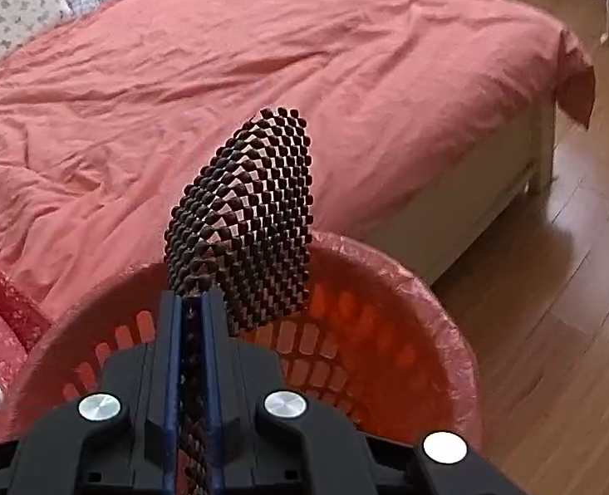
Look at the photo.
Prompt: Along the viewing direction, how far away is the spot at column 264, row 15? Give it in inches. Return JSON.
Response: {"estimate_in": 46.6}

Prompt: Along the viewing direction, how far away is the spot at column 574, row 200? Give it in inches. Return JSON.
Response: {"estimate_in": 43.5}

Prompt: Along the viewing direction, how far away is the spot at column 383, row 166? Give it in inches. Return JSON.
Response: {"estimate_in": 27.5}

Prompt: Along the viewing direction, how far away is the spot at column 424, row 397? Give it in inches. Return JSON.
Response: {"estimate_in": 9.1}

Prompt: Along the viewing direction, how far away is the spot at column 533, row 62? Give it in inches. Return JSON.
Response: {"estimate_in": 32.3}

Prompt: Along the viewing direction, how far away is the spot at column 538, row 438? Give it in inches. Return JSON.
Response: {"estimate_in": 31.1}

